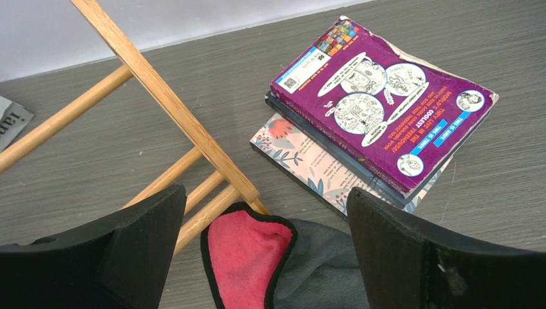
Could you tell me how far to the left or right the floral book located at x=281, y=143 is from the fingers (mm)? 18 millimetres to the right, approximately.
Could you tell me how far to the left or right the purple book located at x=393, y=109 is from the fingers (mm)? 132 millimetres to the right, approximately.
